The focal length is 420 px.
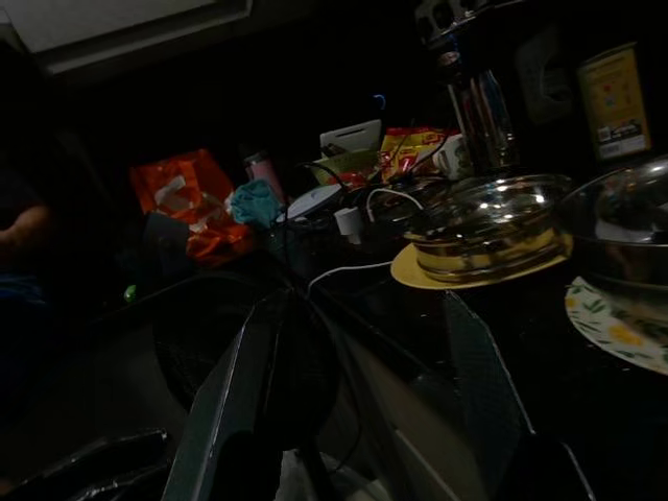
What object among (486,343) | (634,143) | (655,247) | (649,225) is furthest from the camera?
(634,143)

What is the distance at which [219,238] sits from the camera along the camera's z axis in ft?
3.755

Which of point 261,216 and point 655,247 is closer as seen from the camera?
point 655,247

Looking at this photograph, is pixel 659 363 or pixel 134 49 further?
pixel 134 49

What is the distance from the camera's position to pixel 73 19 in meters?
1.029

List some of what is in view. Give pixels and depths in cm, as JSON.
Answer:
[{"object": "orange bag", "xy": [188, 198], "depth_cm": 113.0}]

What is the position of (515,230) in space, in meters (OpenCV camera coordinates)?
(0.157, -0.007, 0.365)

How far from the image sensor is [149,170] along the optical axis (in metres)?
1.118

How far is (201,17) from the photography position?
112.6 cm

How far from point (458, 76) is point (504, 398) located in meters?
0.589

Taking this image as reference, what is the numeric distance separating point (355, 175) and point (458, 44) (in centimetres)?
65.0

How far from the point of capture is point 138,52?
1154 mm

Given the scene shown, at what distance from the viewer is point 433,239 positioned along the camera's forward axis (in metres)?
0.411

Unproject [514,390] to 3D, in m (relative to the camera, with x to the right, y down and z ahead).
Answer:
(0.031, 0.027, 0.073)

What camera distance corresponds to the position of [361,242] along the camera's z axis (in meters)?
0.600

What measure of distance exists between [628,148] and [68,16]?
1.205 meters

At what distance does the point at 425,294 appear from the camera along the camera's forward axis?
415 mm

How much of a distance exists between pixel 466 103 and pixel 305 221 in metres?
0.500
